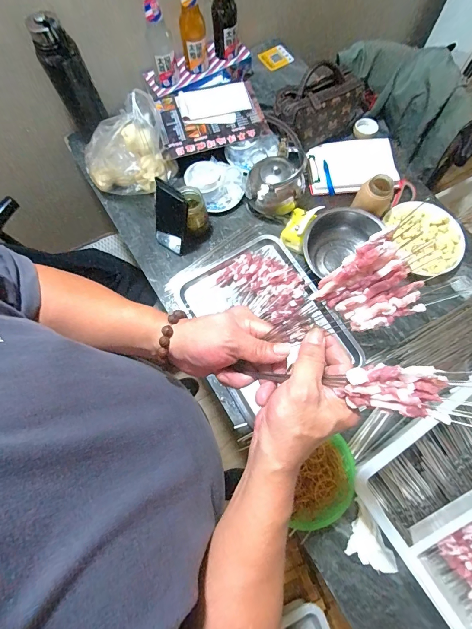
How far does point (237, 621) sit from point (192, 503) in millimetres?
93

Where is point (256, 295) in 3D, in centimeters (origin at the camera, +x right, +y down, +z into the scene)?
(4.4, -4.0, 69.3)

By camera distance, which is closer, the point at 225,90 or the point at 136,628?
the point at 136,628

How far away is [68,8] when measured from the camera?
675mm

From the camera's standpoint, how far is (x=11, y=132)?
0.81 m

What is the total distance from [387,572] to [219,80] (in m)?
1.15

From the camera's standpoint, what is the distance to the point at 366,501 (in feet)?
1.69

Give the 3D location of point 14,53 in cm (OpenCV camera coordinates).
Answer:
(-44.1, -51.9, 64.3)

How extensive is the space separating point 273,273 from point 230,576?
524 mm

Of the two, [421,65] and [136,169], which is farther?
[421,65]

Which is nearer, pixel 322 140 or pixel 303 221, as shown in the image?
pixel 303 221

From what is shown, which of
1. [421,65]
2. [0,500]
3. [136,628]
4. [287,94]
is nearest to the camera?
[0,500]

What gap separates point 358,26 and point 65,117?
1.01 meters

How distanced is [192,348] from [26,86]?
774 millimetres

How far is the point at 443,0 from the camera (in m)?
1.11

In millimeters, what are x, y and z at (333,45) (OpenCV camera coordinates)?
(339, -931, 1119)

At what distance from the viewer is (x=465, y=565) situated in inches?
19.15

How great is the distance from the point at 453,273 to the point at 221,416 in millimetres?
623

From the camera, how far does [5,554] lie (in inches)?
6.18

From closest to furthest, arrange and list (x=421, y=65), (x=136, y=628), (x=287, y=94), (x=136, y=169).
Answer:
(x=136, y=628)
(x=136, y=169)
(x=287, y=94)
(x=421, y=65)

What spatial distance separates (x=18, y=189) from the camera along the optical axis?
0.93 meters

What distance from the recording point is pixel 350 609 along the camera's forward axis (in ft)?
1.84

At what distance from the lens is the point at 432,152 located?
102.0 centimetres
